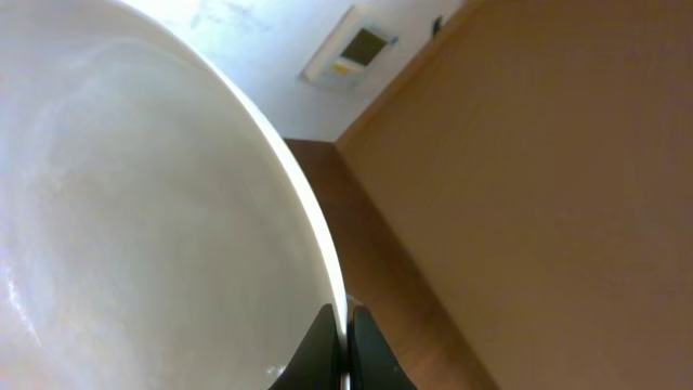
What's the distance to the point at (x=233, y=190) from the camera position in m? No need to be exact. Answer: About 0.12m.
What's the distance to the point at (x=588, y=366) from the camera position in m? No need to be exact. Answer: About 0.54m.
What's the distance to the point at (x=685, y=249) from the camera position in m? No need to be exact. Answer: About 0.48m.
